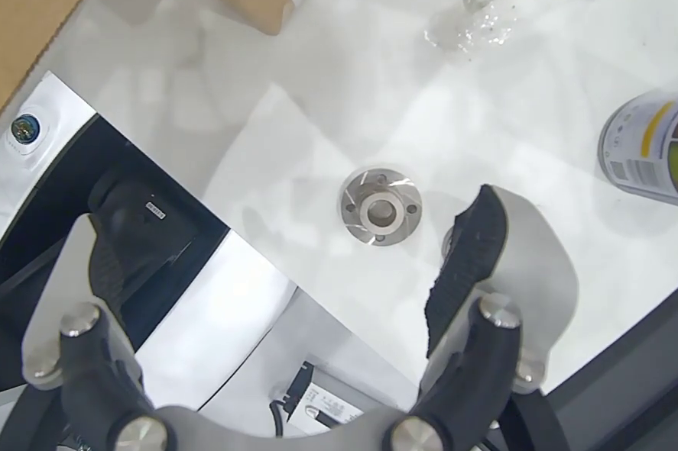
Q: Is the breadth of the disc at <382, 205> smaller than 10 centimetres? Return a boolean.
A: true
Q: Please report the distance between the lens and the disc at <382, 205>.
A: Maybe 9.9 inches.
